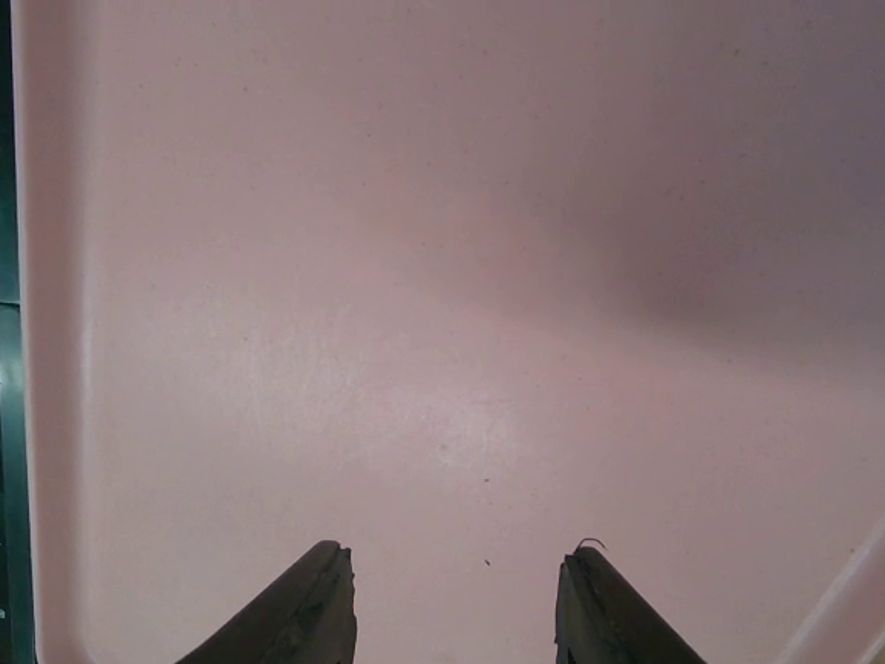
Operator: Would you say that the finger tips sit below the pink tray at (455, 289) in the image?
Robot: Yes.
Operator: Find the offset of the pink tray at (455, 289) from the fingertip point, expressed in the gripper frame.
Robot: 0.002 m left, 0.028 m up and 0.060 m forward.
